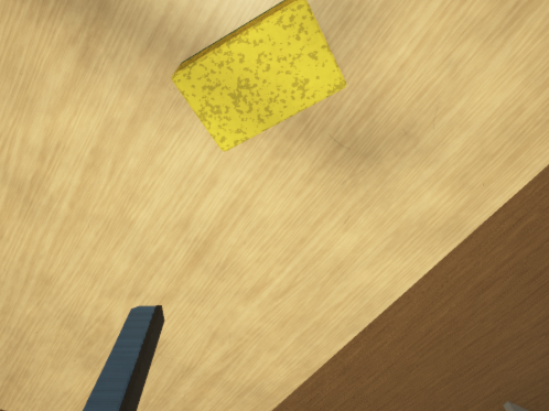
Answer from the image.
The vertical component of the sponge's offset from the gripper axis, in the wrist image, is 0.9 inches up.
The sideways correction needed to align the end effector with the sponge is 1.2 inches to the left.
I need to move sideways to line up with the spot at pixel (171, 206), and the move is 4.9 inches to the left.
